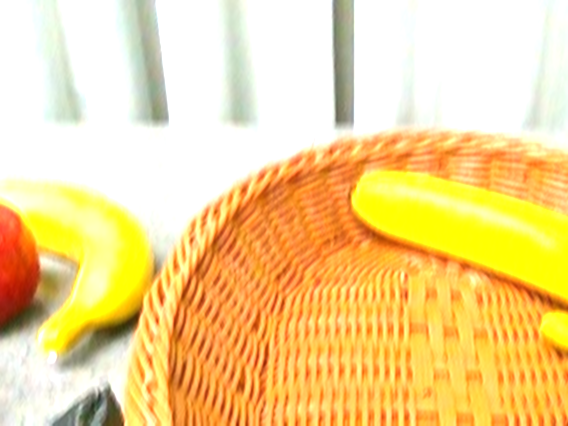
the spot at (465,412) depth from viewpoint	0.292m
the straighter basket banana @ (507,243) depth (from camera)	0.359m
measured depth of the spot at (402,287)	0.379m
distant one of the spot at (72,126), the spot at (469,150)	The spot at (72,126)
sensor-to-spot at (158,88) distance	0.676m
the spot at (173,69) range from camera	0.638m
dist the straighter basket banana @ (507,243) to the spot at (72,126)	0.446m
